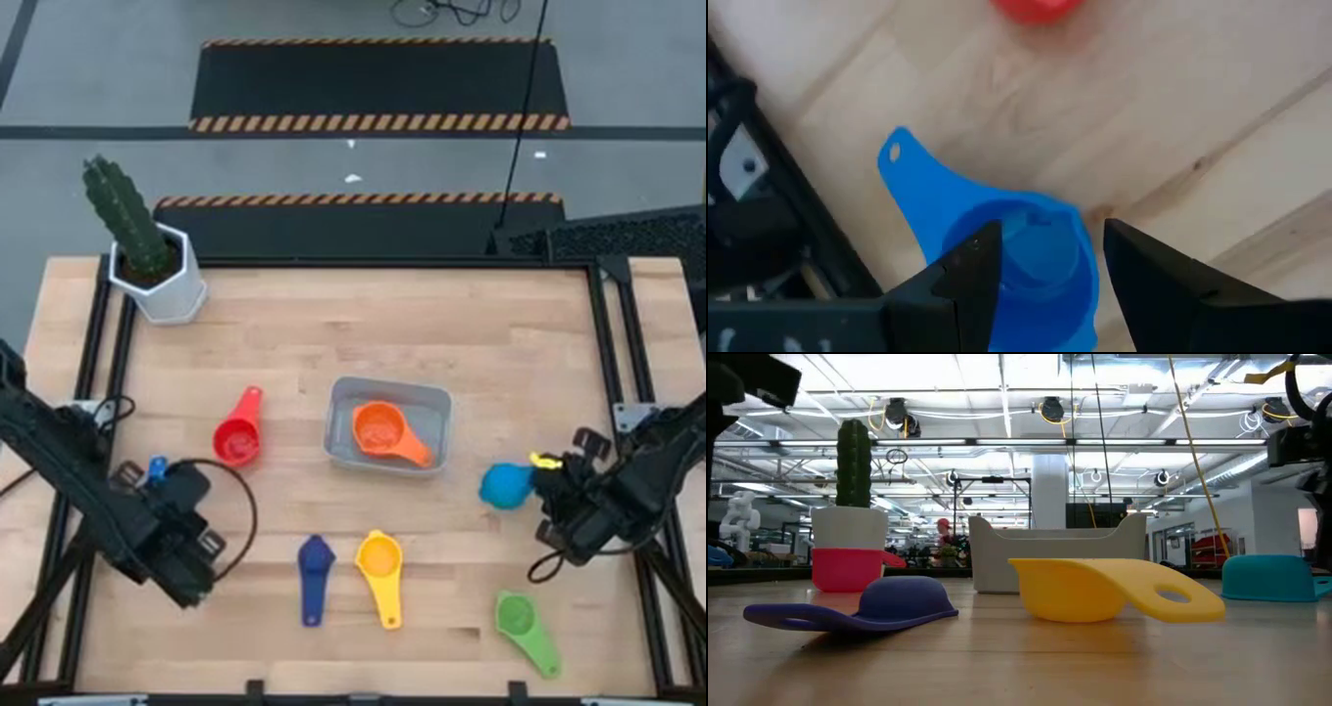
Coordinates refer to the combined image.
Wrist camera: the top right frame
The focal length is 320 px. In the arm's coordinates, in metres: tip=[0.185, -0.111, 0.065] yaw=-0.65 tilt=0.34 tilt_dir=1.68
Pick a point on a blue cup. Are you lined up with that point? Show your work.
Blue cup: at (1029, 259)
Spot straight below the gripper: (1070, 199)
Offset right in the picture: about -0.022 m
Offset up in the picture: about -0.034 m
Picture right, in the arm's axes = (cos(yaw), sin(yaw)) = (cos(-0.65), sin(-0.65)) = (0.796, -0.605)
Picture up, in the arm's axes = (-sin(yaw), cos(yaw)) = (0.605, 0.796)
Move = offset right * picture right + offset up * picture up = -0.022 * (0.796, -0.605) + (-0.034) * (0.605, 0.796) = (-0.038, -0.014) m
Target = tip + move = (0.185, -0.111) + (-0.038, -0.014) = (0.147, -0.125) m
Length of the move = sqrt((-0.038)^2 + (-0.014)^2) = 0.040 m
Lined up (within 0.02 m)? 0.040 >= 0.02, so no
